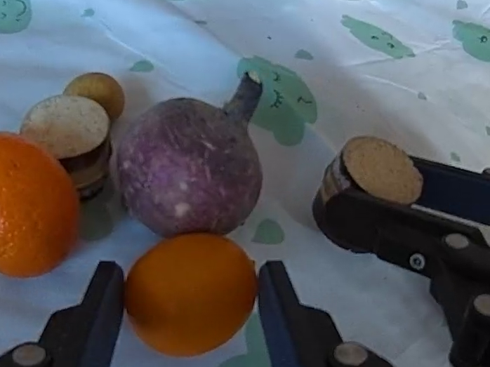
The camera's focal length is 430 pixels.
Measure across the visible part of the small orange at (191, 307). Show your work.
Real span ≈ 3.5 cm
Opposite edges: (184, 234), (197, 356)
Span in the image = √((197 − 184)² + (356 − 234)²) = 123 px
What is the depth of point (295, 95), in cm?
21.7
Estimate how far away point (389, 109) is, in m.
0.235
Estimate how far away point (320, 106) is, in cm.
21.9
